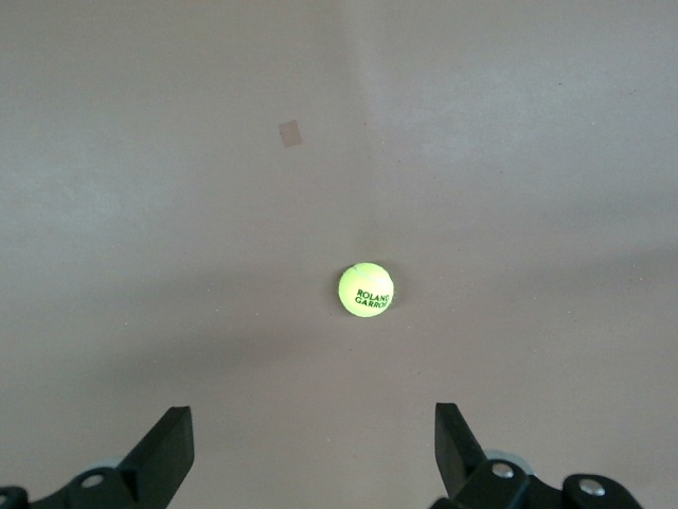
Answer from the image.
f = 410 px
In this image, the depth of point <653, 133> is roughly 0.528 meters.
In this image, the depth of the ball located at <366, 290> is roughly 0.489 meters.
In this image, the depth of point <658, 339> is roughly 0.571 meters.
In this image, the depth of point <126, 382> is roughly 0.574 meters.
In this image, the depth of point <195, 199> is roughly 0.535 meters.
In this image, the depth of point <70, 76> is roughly 0.510 meters.
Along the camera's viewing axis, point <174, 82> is 0.512 meters out.
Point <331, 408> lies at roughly 0.583 meters from the camera.
